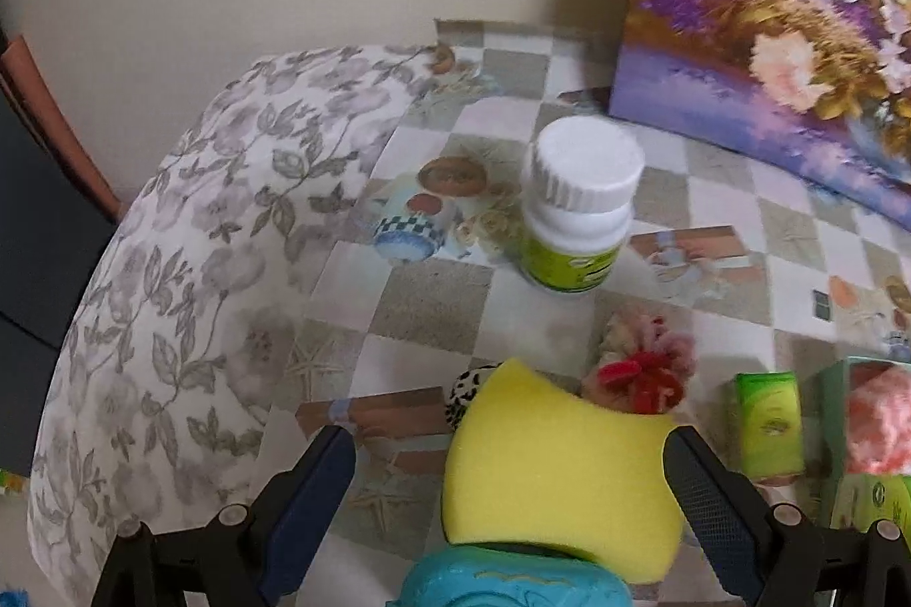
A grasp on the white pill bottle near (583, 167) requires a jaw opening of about 56 mm.
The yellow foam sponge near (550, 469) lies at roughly 136 mm from the camera.
